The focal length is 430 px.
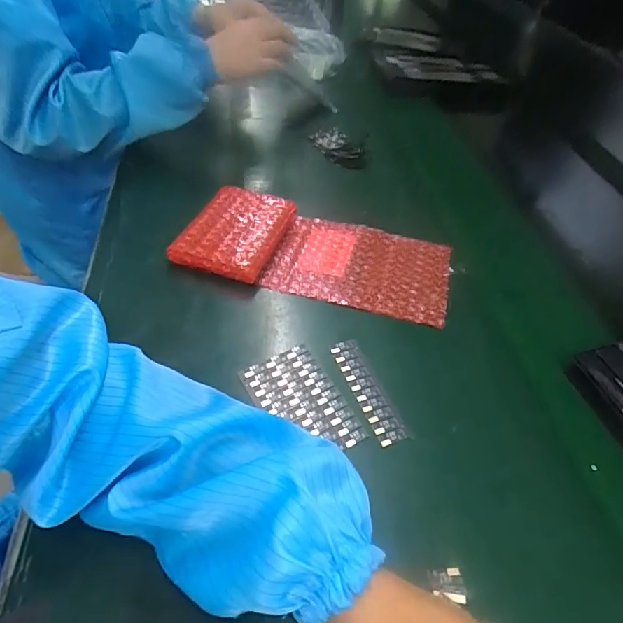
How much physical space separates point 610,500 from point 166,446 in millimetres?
312

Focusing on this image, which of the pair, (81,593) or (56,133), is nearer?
(81,593)

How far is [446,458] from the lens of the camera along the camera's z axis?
0.321m

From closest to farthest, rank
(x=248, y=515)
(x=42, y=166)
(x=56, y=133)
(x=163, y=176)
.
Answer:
(x=248, y=515)
(x=56, y=133)
(x=42, y=166)
(x=163, y=176)

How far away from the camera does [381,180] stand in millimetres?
682

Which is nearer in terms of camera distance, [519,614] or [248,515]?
[248,515]

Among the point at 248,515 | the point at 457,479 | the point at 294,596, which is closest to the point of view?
the point at 294,596

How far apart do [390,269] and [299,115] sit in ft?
1.280

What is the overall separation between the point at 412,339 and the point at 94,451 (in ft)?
0.873

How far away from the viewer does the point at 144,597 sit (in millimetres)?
256

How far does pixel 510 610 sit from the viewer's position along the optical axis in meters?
0.266

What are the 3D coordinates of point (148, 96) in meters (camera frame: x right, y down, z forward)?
(-0.188, -0.247, 0.500)

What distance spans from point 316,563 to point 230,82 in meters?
0.774

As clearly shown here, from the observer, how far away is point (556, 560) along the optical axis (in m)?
0.286

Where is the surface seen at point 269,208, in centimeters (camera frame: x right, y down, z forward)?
(-4.7, -11.3, 47.7)

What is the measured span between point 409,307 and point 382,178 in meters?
0.335

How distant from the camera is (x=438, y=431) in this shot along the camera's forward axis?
0.335 metres

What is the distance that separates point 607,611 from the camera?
0.271 m

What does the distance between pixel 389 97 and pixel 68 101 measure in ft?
1.802

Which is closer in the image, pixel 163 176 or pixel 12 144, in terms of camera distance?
pixel 12 144

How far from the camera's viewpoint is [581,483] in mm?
319

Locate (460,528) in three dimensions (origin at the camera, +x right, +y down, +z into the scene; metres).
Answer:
(0.100, 0.145, 0.290)

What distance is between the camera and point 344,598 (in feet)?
0.619
